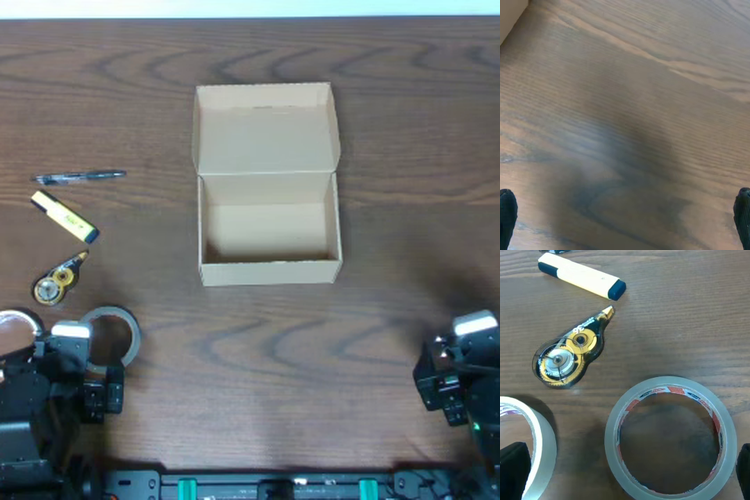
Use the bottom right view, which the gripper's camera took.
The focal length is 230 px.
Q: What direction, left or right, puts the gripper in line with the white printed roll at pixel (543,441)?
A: Left.
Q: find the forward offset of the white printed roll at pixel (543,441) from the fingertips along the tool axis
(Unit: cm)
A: 5.3 centimetres.
